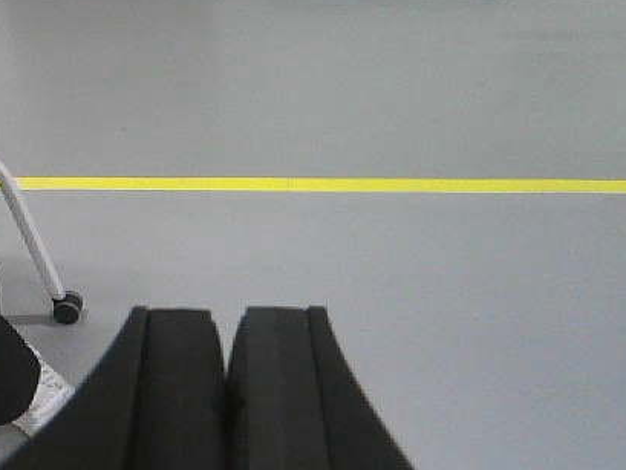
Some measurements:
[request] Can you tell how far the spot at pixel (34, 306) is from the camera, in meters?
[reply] About 1.414m
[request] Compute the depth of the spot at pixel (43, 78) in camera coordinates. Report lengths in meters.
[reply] About 2.201m
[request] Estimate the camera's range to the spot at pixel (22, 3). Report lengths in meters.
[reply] About 2.721m
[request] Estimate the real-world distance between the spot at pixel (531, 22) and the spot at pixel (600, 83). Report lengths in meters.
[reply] About 0.444m
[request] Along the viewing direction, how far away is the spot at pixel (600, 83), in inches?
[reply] About 85.7in
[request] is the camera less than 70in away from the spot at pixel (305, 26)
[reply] No
